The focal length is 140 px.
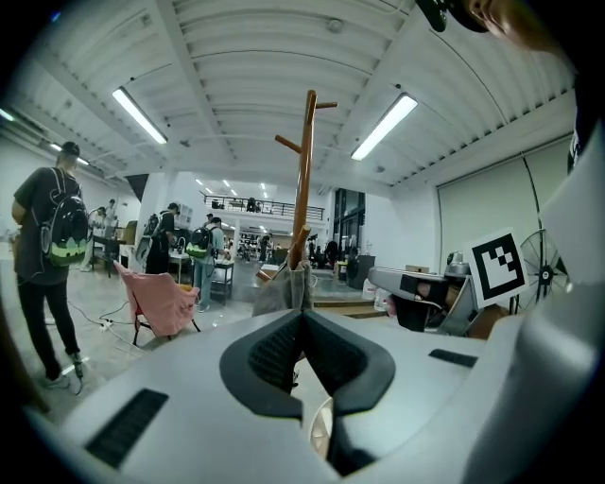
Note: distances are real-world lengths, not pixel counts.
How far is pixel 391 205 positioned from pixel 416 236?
1156mm

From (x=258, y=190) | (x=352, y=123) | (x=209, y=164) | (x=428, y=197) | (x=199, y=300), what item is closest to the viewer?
(x=352, y=123)

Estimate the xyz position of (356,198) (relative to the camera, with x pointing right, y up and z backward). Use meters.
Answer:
(1.848, 1.450, -4.642)

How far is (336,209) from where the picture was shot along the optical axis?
5.05m

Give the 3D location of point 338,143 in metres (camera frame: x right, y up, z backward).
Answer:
(0.651, 1.786, -2.267)

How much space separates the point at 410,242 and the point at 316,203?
329.9 centimetres

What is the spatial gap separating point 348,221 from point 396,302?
5032 millimetres

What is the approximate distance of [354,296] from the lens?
3275mm

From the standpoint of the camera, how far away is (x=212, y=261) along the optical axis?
215.4 centimetres

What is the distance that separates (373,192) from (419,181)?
117.0cm

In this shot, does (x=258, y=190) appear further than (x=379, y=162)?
Yes

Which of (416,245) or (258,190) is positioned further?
(258,190)

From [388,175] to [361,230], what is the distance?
76.05 inches

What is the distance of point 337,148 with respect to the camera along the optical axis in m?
2.38

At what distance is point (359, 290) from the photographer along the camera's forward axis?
144.36 inches

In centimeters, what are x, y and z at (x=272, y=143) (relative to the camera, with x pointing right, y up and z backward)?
(-59.0, 190.3, -242.8)

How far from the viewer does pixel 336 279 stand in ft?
16.02

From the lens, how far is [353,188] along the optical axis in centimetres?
338.9

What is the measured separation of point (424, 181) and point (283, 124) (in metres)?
3.18

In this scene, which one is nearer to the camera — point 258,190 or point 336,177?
point 336,177

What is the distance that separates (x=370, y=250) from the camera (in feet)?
13.89

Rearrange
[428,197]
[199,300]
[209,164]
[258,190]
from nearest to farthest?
[199,300], [428,197], [209,164], [258,190]

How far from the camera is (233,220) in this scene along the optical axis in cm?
454.8
